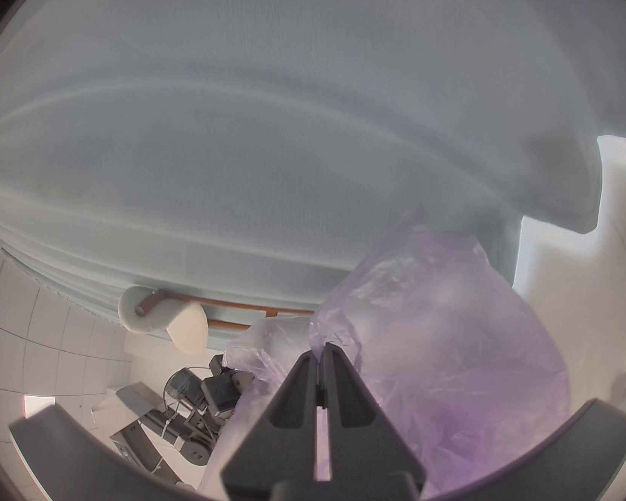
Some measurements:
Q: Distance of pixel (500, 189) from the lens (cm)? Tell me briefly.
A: 17.9 centimeters.
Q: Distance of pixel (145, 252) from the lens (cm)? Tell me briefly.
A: 27.5 centimeters.
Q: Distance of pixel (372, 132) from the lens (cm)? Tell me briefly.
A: 14.9 centimeters.
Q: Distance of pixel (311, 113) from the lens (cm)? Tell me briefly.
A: 14.1 centimeters.
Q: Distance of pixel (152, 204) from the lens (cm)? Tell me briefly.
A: 13.1 centimeters.
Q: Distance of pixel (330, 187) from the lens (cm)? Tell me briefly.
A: 15.5 centimeters.
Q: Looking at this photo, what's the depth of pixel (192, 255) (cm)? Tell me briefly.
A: 29.4 centimeters.
